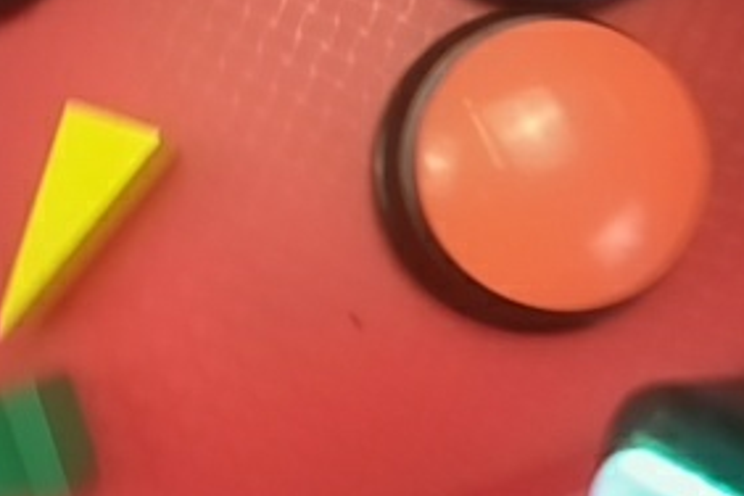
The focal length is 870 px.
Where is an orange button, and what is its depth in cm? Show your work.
Location: (550, 146)
Edge pixels: (426, 65), (675, 256)
Size in the image = √((675 − 426)² + (256 − 65)²) = 314 px
Actual size ≈ 7.6 cm
Depth = focal length × actual size ÷ size in the image = 870 × 7.6 ÷ 314 = 21.1 cm
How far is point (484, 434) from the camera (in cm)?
23.5
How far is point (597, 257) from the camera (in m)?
0.208
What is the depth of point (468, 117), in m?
0.210
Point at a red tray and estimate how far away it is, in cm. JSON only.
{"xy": [328, 449], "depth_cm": 23.6}
